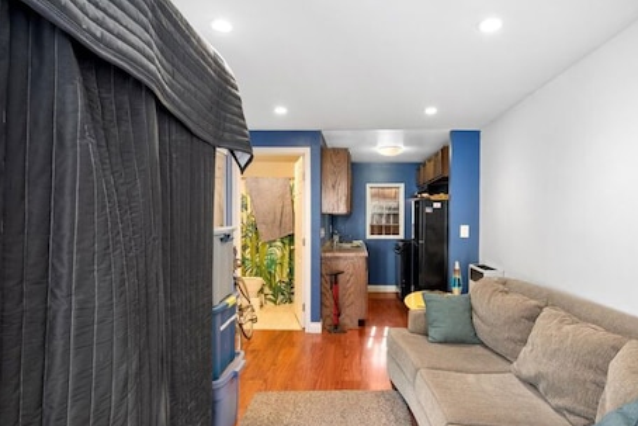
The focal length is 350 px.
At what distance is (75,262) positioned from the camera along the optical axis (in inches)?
30.8

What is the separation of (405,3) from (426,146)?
3.37 meters

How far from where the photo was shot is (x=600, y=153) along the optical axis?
1.82 metres

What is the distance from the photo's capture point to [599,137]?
1.83 metres

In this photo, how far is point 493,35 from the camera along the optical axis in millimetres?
1824

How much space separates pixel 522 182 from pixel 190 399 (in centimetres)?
280

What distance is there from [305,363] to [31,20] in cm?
316

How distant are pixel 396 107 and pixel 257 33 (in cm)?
157

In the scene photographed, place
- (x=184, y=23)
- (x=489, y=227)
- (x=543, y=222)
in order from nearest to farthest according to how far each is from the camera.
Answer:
(x=184, y=23)
(x=543, y=222)
(x=489, y=227)

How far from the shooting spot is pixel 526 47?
1920 mm

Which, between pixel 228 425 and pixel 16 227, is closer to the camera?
pixel 16 227

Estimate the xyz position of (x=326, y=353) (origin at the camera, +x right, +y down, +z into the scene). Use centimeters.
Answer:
(11, 141, 352)

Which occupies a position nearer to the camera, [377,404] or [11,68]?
[11,68]

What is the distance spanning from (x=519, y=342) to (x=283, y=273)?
12.4 feet

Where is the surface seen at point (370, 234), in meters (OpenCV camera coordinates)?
(0.97, 0.38, 6.17)

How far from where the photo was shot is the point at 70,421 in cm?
78

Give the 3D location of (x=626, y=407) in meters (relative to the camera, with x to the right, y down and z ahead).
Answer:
(1.02, 0.64, 1.04)

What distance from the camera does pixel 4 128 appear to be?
2.21ft

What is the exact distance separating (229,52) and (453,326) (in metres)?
2.38

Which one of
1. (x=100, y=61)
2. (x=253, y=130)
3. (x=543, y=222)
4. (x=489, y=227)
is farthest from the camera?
(x=253, y=130)

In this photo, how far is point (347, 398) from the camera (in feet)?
8.42

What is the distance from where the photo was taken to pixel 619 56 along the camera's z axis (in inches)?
66.1

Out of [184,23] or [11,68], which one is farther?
[184,23]
